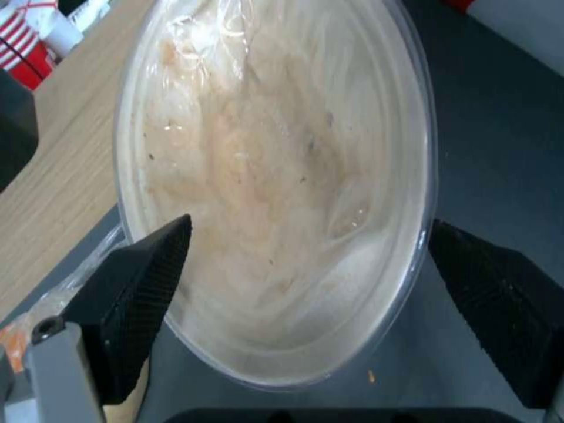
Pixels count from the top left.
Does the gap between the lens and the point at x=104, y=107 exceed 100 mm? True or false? true
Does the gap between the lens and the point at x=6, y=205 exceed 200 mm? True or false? true
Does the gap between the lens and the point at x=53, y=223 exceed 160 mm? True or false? true
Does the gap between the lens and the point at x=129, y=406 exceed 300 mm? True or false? false
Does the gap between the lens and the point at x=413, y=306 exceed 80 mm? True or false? true
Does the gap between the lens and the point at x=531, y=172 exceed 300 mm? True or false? false
